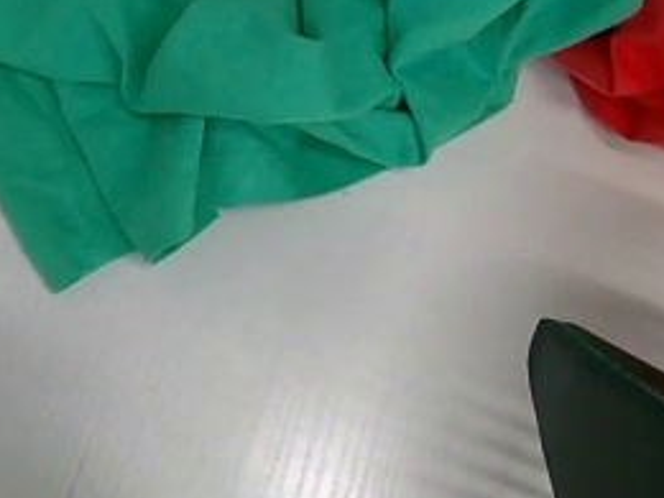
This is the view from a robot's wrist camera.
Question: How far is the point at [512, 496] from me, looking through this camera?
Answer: about 376 millimeters

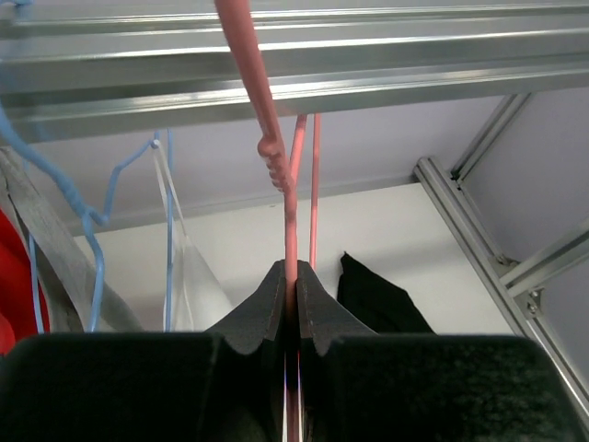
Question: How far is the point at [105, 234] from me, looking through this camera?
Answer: about 621 millimeters

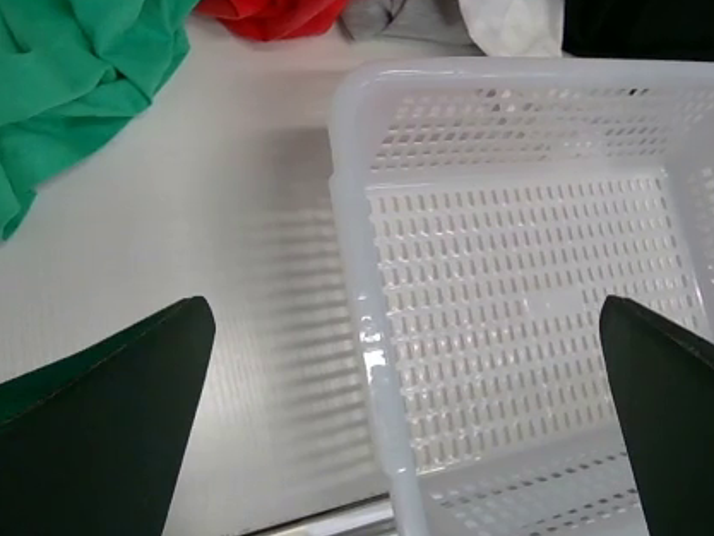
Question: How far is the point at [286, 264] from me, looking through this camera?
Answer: about 415 millimeters

